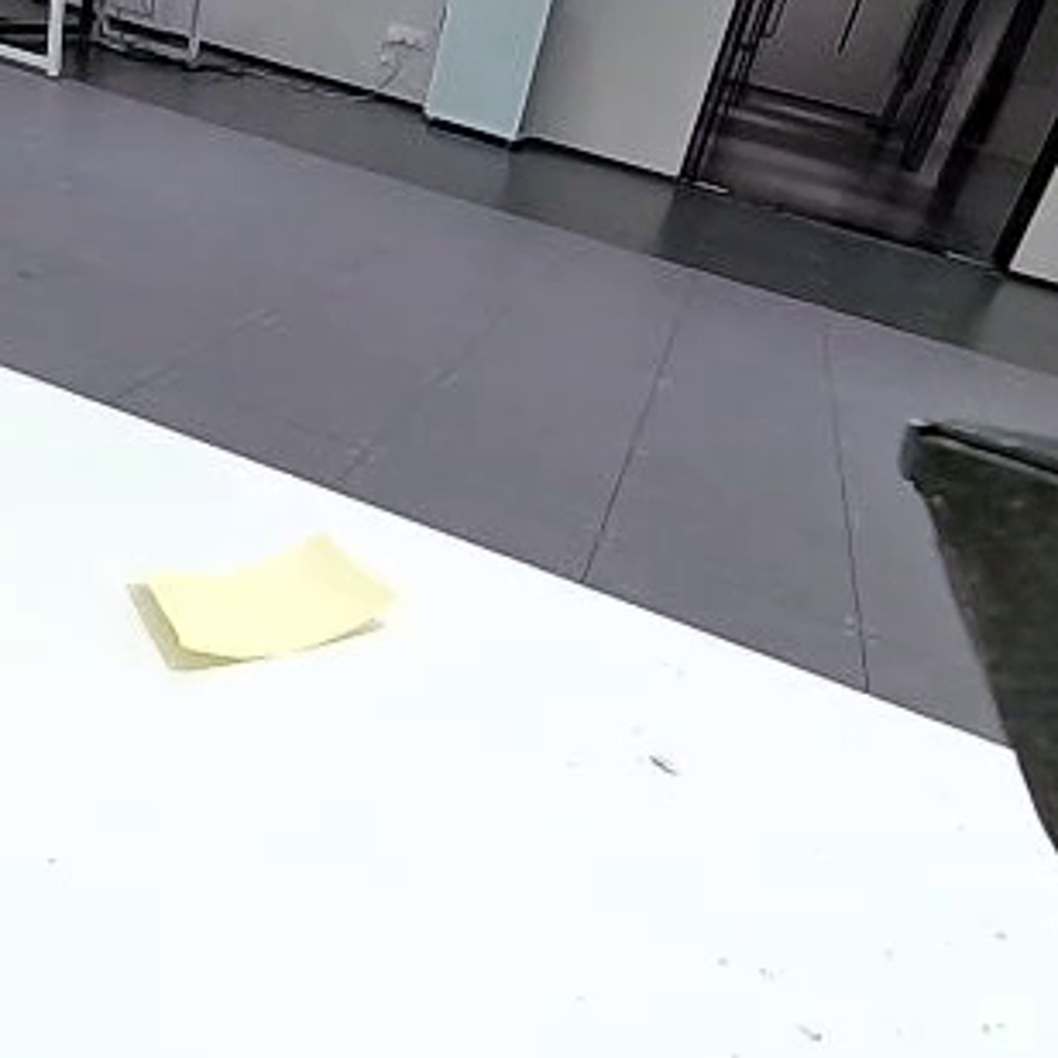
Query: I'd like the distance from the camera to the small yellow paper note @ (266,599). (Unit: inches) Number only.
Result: 15.7
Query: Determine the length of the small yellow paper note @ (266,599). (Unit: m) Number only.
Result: 0.092
